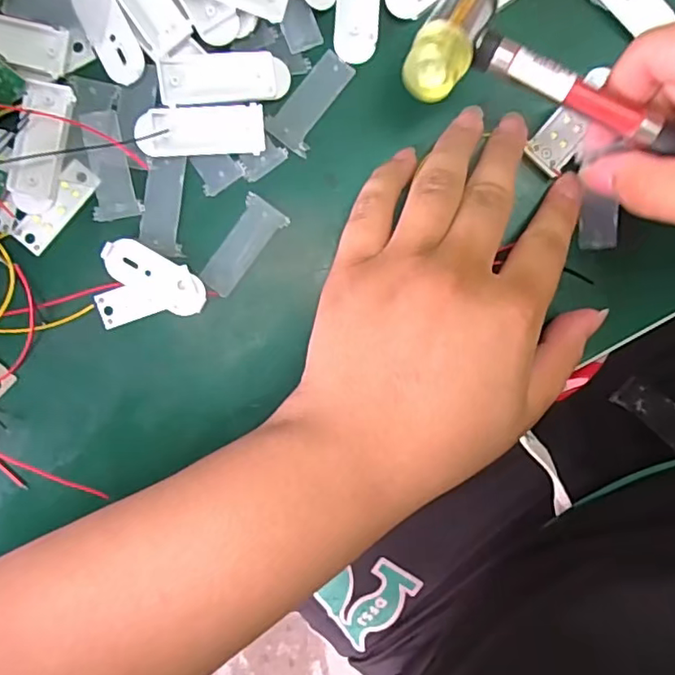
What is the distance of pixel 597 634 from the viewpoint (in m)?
0.25

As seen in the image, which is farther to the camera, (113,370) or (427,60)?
(113,370)

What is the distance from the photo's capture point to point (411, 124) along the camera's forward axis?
280mm

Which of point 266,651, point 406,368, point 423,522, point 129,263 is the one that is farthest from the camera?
point 266,651

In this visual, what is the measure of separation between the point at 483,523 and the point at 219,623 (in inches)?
10.47

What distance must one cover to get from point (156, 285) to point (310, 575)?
0.14 metres

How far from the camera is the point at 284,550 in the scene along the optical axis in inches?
8.18

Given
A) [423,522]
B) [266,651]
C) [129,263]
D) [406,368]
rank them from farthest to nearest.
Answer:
[266,651], [423,522], [129,263], [406,368]

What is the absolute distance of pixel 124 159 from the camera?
268 mm

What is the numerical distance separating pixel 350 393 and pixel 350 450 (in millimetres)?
23

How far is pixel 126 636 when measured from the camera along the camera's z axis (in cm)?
20.3

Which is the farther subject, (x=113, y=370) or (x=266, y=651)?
(x=266, y=651)

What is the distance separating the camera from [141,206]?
0.889 feet

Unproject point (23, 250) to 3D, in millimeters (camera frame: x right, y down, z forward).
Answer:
(-146, -40, 271)

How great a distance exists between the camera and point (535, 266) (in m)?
0.24

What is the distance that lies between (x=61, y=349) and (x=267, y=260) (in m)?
0.10

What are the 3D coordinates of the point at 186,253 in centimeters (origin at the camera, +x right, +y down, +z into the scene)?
(-7.0, -3.9, 27.2)

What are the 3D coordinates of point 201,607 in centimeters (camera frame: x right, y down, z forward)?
(-4.8, 9.5, 20.5)

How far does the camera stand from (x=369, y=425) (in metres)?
0.22

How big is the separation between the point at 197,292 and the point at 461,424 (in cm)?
13.3

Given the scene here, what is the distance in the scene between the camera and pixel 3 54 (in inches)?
10.20

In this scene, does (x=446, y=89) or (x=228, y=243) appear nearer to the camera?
(x=446, y=89)

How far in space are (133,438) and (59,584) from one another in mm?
74
